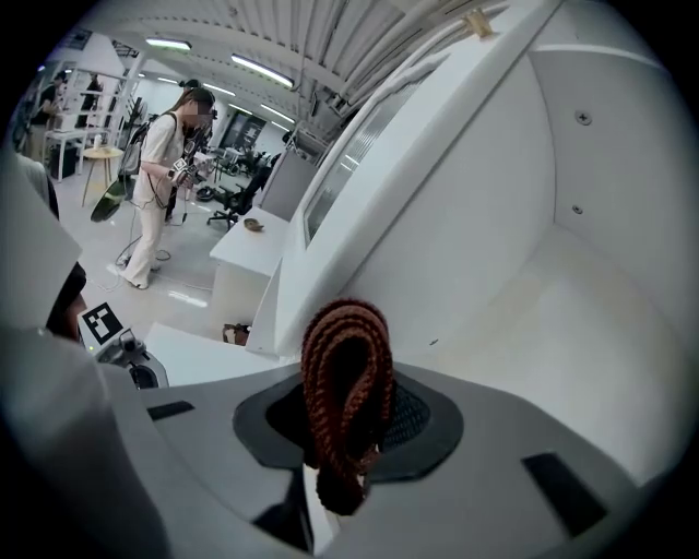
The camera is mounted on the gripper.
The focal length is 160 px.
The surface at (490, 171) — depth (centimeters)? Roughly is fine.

8 centimeters from the camera.

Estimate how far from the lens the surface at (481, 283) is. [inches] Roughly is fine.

The depth is 6 inches.

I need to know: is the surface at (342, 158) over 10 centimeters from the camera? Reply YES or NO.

YES.

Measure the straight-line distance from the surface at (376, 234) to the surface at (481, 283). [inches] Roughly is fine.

I get 6 inches.

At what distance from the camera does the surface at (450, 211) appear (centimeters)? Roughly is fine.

Maybe 9 centimeters.

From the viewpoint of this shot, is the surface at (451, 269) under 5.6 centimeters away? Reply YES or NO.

NO.

